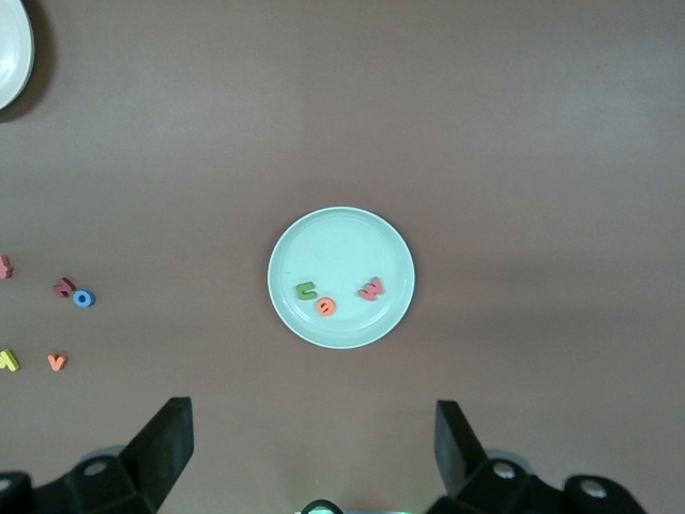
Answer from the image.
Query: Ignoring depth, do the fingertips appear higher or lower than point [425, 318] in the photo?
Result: Lower.
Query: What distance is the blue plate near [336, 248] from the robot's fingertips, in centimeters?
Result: 41.4 centimeters.
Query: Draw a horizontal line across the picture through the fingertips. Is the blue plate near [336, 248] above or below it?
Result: Above.
